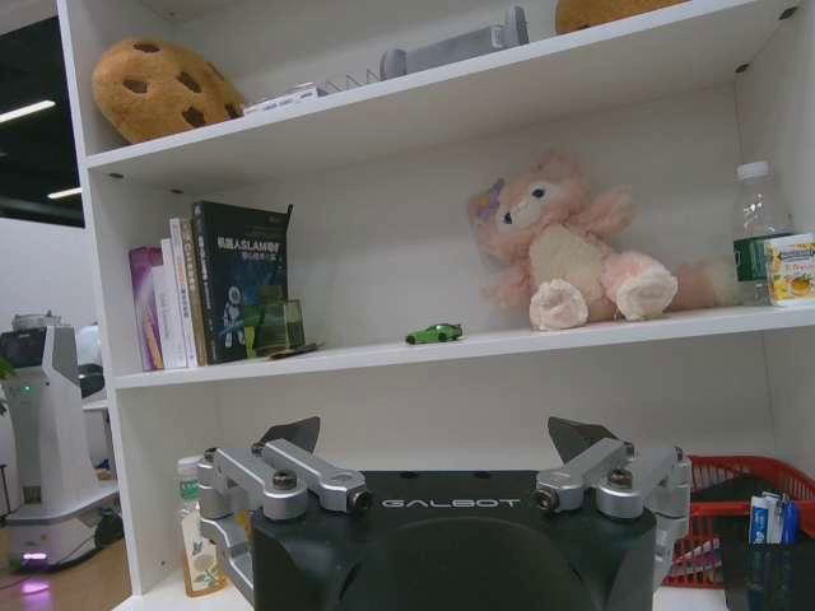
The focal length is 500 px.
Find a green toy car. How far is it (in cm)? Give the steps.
Position in the image: (433, 334)
Endpoints: (406, 336), (463, 331)
Size in pixels = √((463 − 406)² + (336 − 331)²) = 57 px
True size ≈ 8.0 cm
Distance = focal length × true size / size in pixels = 500 × 8.0 / 57 = 70.2 cm
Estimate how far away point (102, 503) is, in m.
2.834
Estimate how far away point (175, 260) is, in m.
0.798
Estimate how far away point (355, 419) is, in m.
0.926
